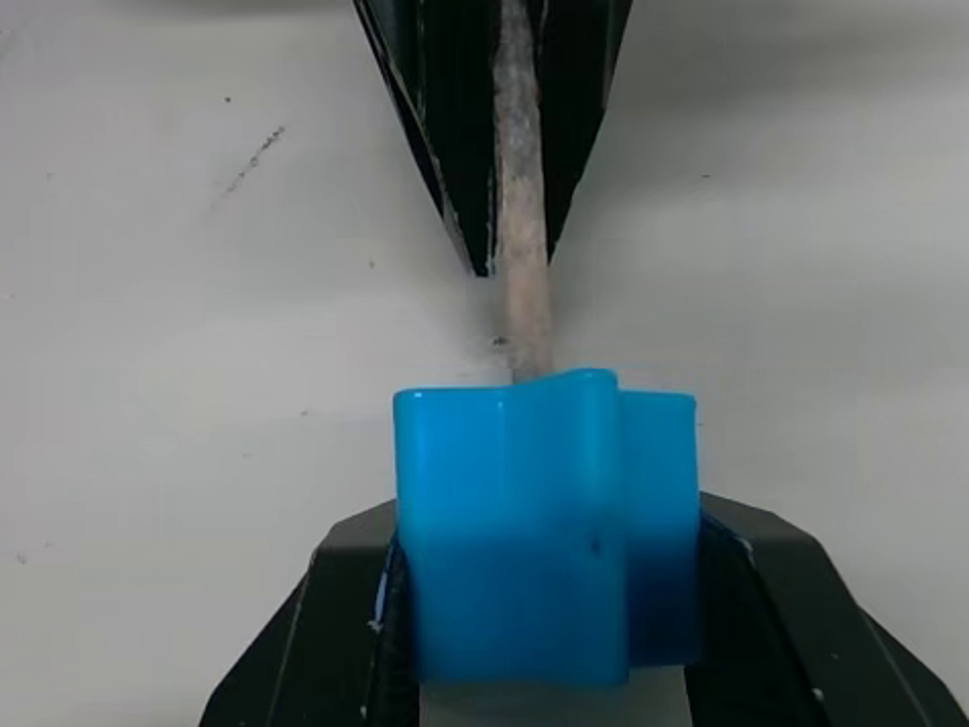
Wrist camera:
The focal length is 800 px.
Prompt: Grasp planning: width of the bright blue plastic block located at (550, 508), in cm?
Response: 3.0 cm, roughly.

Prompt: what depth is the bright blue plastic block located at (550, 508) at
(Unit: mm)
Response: Roughly 75 mm.

